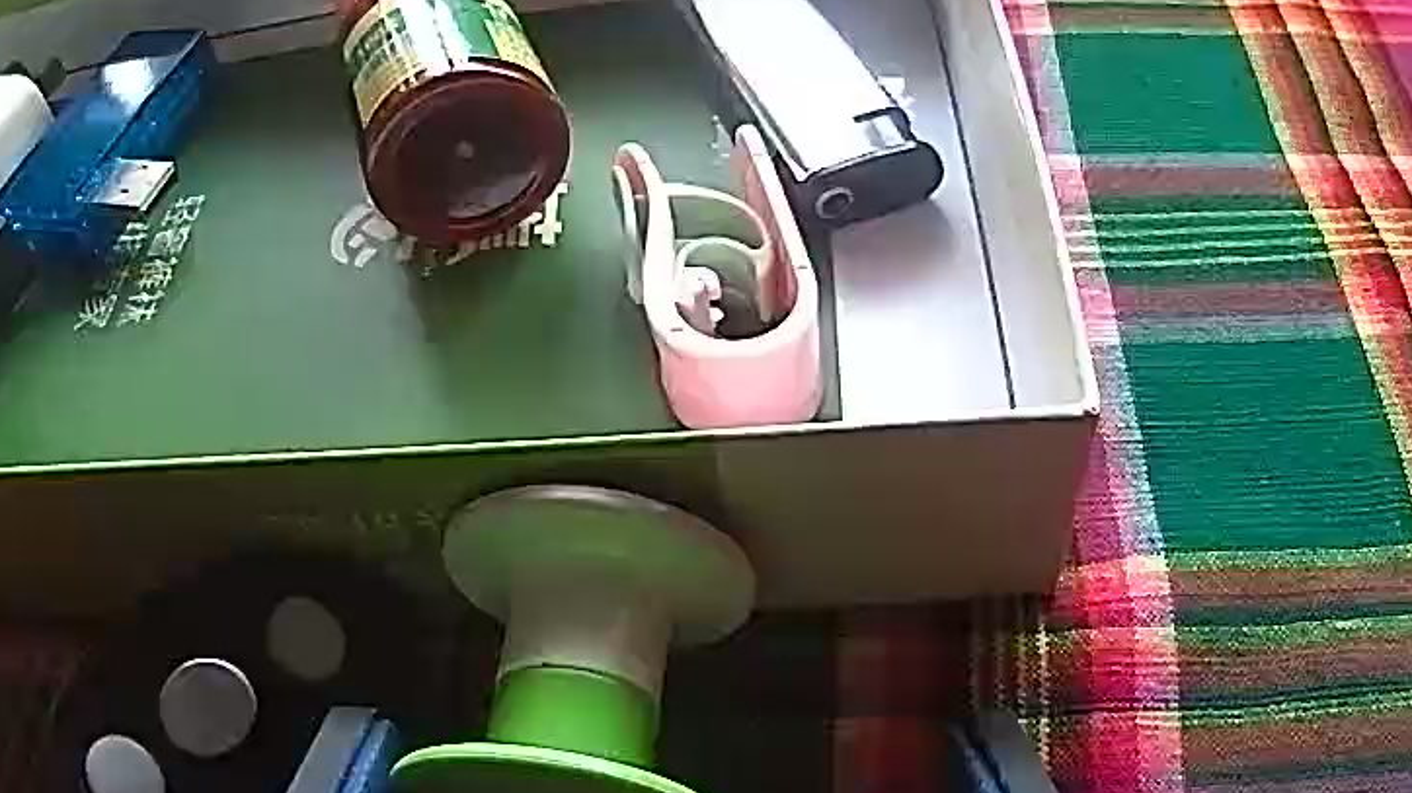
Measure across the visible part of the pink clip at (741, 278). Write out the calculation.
Actual size ≈ 2.3 cm
Edges: (631, 294), (814, 269)
Apparent size = sqrt((814 - 631)^2 + (294 - 269)^2) = 185 px
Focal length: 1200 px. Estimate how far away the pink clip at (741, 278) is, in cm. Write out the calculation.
Distance from the camera = focal length * actual size / apparent size = 1200 * 2.3 / 185 = 14.9 cm
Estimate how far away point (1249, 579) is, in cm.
13.2
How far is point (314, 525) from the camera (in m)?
0.13
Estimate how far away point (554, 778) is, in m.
0.10
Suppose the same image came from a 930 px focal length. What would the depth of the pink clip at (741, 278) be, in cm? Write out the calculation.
Distance from the camera = focal length * actual size / apparent size = 930 * 2.3 / 185 = 11.6 cm
